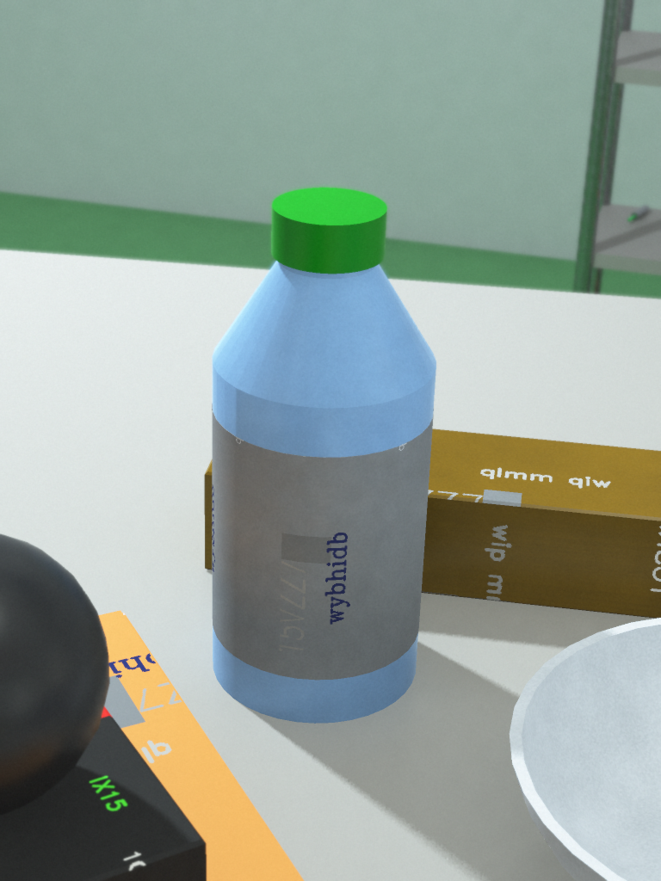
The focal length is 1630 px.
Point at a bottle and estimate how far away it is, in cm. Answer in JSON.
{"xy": [320, 471], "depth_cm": 42.3}
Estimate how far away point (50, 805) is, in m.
0.330
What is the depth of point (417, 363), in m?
0.429
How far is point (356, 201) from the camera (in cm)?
42.5
